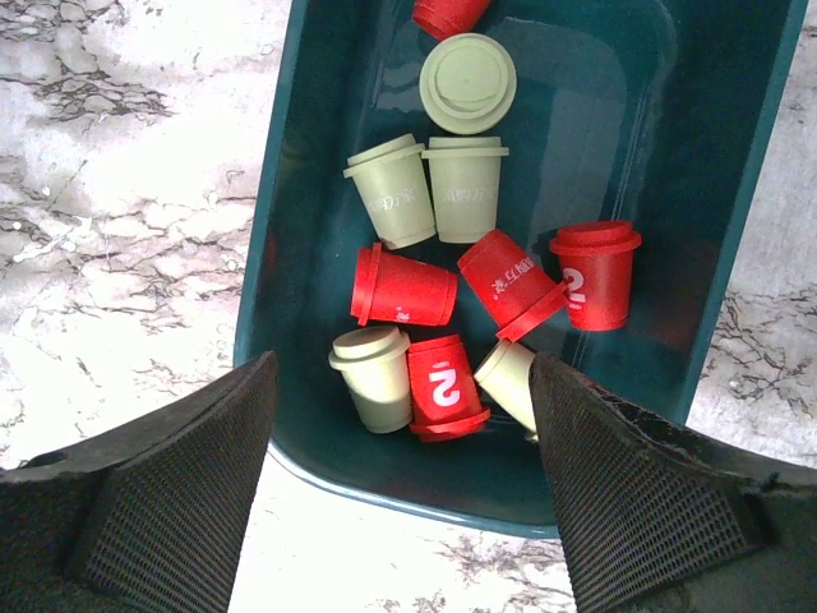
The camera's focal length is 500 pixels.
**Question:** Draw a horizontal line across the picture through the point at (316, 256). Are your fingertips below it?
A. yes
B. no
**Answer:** A.

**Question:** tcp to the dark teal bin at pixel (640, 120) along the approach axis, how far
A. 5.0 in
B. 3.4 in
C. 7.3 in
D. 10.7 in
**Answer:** A.

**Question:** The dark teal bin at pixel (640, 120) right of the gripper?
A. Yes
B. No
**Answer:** A.

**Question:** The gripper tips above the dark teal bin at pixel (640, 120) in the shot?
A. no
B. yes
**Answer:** A.

